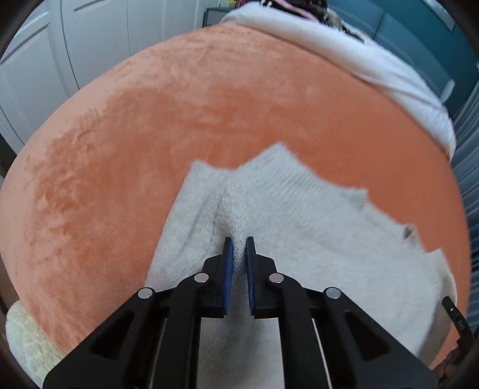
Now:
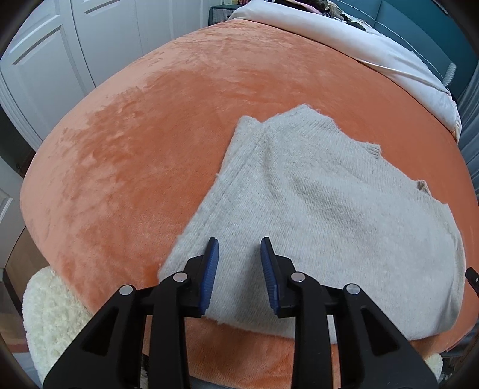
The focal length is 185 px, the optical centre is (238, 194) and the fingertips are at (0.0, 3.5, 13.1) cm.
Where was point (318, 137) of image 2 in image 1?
[289, 203]
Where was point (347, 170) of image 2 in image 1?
[320, 243]
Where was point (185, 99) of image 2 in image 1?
[140, 129]
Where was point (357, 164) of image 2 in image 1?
[335, 231]
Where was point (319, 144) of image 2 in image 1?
[288, 215]
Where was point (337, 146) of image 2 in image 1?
[314, 209]
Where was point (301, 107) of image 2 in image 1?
[275, 149]
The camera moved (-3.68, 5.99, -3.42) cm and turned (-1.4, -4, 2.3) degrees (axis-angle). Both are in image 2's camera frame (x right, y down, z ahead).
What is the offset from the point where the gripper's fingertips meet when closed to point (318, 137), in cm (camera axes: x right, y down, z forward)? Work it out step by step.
Match in image 1: (289, 203)
Lens distortion: too large to triangulate
Depth by eye ≈ 19.6 cm
Right of the camera ≈ 9.3 cm
Down from the camera ≈ -6.7 cm
Offset = (right, down, depth) - fingertips = (9.3, -6.7, 19.6) - (0.0, 3.5, 13.1) = (9.3, -10.2, 6.5) cm
Between the fingers? no
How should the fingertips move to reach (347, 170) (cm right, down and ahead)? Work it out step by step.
Match in image 1: (320, 243)
Lens distortion: too large to triangulate
Depth by eye ≈ 18.4 cm
Right of the camera ≈ 12.4 cm
Down from the camera ≈ -2.8 cm
Offset = (right, down, depth) - fingertips = (12.4, -2.8, 18.4) - (0.0, 3.5, 13.1) = (12.4, -6.3, 5.3) cm
Between the fingers? no
